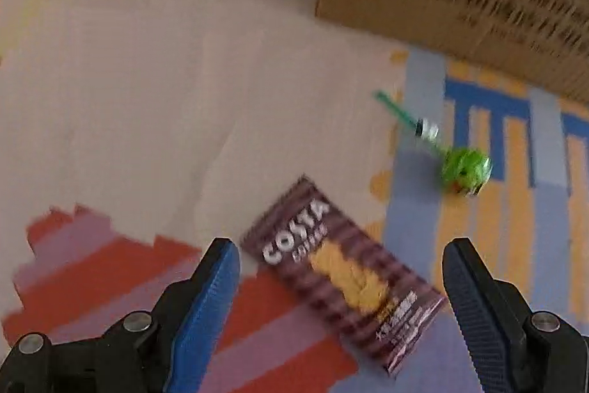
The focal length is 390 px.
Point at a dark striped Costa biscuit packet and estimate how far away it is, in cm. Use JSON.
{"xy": [339, 271], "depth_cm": 16.7}
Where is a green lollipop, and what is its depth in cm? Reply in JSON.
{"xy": [464, 167], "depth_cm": 18.3}
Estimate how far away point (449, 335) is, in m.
0.166
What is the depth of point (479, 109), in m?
0.226
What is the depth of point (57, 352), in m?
0.062
